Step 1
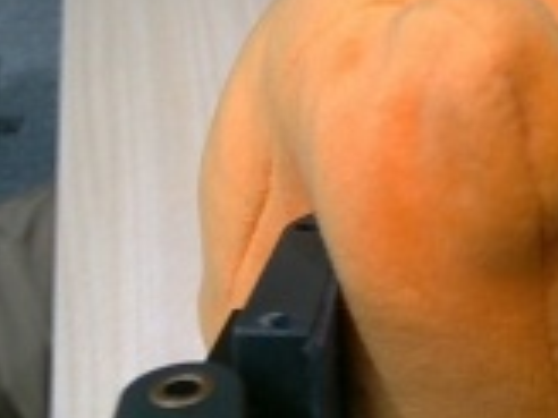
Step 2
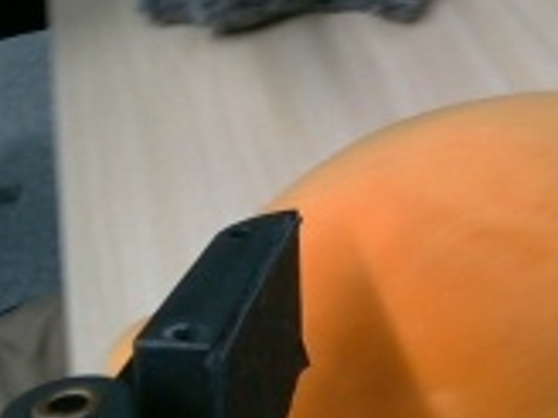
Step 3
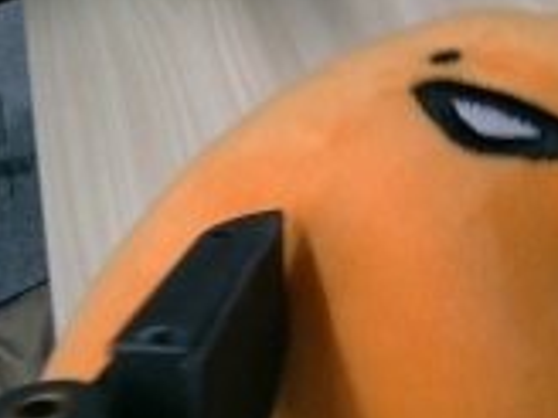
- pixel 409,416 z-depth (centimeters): 8.0
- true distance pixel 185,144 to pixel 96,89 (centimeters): 5.8
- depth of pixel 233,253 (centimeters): 8.5
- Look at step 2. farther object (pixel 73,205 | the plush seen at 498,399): pixel 73,205
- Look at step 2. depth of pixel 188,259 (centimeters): 28.8
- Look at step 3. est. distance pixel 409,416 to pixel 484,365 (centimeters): 1.0
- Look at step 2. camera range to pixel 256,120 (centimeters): 32.4
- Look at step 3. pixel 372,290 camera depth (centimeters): 8.4
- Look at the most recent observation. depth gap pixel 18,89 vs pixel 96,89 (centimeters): 122.4
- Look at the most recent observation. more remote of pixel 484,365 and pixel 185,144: pixel 185,144
